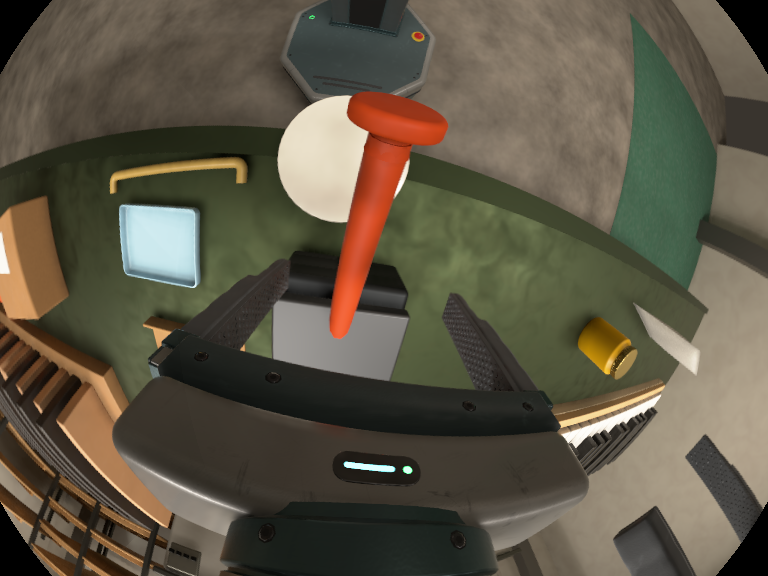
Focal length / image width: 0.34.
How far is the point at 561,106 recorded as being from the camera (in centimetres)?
102.4

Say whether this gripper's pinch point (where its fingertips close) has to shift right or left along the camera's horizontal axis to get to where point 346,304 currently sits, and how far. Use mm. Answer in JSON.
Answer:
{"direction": "left", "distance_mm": 23}

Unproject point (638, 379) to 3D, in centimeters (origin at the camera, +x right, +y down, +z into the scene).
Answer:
(122.4, 44.0, 79.7)

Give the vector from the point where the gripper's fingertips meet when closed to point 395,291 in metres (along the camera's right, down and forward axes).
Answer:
(0.026, 0.002, 0.110)

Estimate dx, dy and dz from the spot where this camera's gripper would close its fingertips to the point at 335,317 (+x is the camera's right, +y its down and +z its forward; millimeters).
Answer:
(-38, 29, 60)

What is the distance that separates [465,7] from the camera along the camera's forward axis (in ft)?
2.487

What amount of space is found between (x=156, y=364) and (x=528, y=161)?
1551 mm

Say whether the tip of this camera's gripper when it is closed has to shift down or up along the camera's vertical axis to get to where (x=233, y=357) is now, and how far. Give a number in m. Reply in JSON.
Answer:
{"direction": "down", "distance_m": 0.019}

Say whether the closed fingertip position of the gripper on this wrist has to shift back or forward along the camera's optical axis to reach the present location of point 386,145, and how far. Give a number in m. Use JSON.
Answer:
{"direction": "back", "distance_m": 0.085}

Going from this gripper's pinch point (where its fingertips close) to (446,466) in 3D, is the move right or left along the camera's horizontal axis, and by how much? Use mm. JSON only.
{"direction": "right", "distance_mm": 27}

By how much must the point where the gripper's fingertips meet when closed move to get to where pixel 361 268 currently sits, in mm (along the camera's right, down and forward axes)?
(-5, -17, -5)

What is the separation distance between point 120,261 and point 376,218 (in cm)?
52.8

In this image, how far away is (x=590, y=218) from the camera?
1.339 m

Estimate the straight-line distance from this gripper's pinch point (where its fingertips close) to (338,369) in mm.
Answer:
160

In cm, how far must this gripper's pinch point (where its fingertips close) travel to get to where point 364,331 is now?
10.8

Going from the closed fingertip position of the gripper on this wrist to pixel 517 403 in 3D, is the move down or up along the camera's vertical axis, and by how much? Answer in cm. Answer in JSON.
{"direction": "down", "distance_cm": 3.8}

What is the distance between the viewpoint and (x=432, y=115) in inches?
4.55

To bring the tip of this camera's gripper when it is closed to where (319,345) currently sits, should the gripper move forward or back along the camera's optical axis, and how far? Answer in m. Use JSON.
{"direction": "forward", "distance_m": 0.096}

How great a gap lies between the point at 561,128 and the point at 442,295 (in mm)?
1453

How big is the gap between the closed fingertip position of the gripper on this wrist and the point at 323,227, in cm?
20.0
